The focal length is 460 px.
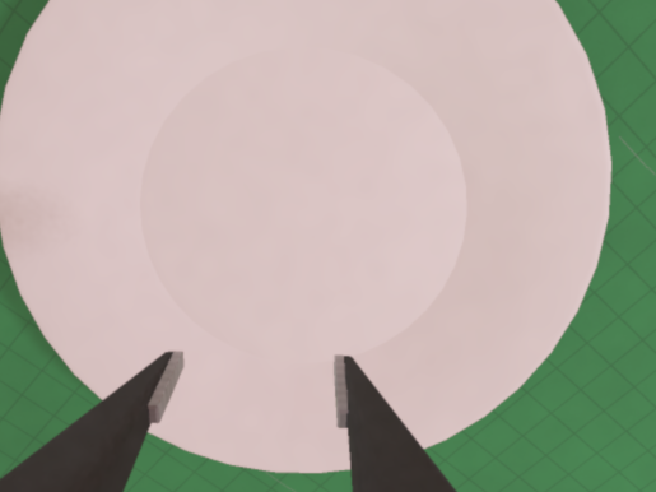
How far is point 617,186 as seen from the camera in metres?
0.223

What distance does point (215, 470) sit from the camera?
0.270 m

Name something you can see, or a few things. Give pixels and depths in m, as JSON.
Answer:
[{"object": "plate", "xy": [303, 177], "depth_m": 0.211}]

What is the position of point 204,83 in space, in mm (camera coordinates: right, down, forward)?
(-54, -71, 196)

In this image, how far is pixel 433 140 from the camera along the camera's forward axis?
0.208 m

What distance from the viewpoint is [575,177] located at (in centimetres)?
20.3

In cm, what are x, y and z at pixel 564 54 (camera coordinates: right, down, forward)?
(9.4, -7.6, 18.4)

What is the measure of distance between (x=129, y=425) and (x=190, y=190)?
0.450ft

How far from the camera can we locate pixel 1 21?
18.8 centimetres

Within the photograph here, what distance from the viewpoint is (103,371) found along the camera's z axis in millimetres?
225

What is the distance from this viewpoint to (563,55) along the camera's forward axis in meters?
0.184

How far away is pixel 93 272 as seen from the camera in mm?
215

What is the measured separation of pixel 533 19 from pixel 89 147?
0.190 m

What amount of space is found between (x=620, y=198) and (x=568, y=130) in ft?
0.178
